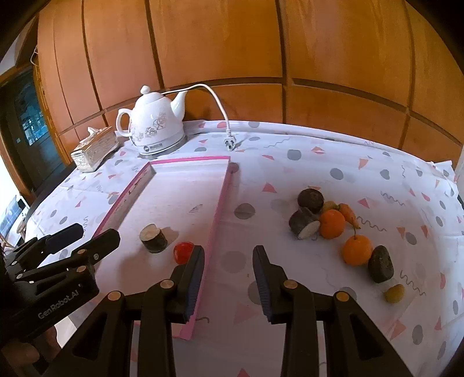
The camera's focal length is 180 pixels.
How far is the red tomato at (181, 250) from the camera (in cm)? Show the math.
Physical span: about 2.8 cm
Opposite edges: (176, 263), (186, 241)
Span in the image = sqrt((186 - 176)^2 + (263 - 241)^2) = 24 px
Distance from the camera = focal length * physical span / span in the image = 180 * 2.8 / 24 = 21.0 cm
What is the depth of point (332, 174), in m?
0.317
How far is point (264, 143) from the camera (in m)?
0.422
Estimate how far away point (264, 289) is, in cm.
8.2
